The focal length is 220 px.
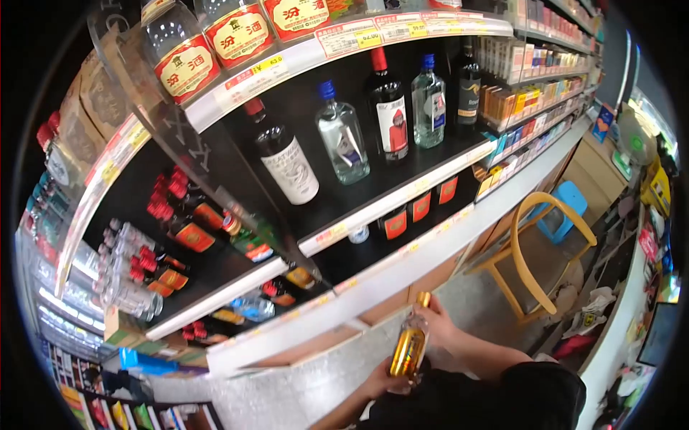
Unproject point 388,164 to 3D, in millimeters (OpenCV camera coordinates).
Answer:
(83, -139, 489)

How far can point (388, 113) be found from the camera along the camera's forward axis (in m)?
0.35

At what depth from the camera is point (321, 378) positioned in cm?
120.9

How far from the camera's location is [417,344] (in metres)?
0.42

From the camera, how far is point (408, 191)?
0.45 metres

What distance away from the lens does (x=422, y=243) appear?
0.69 m

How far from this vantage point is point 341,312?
0.67 meters

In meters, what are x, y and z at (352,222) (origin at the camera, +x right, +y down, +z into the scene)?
(0.000, -0.004, 0.437)

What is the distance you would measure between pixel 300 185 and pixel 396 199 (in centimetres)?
19.5

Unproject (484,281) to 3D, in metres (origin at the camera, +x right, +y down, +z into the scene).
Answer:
(0.854, 0.366, 1.207)

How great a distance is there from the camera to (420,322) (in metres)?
0.46

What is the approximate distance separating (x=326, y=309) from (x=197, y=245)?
43.4cm

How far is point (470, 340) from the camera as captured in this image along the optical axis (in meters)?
0.37

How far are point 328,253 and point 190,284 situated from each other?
0.46 m

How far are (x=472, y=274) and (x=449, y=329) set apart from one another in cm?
108.2

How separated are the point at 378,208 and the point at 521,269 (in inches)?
27.60

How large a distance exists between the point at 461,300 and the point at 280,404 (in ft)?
4.82

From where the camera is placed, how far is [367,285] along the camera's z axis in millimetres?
680
